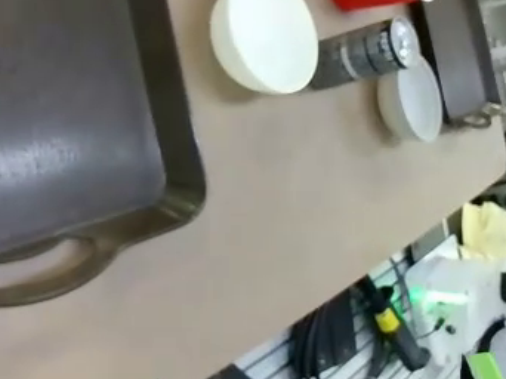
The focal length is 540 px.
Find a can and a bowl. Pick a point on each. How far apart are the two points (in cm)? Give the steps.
Can: pixel (380, 48), depth ~ 47.6 cm
Bowl: pixel (262, 31), depth ~ 44.1 cm
Offset across the image ~ 10.7 cm
Depth offset = 47.6 - 44.1 = 3.5 cm
Total distance = sqrt(offset across the image**2 + depth offset**2) = sqrt(10.7**2 + 3.5**2) = 11.3 cm
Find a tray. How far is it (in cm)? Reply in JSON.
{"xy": [6, 107], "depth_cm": 31.4}
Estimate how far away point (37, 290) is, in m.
0.29
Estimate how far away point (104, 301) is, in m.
0.37
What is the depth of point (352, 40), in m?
0.50
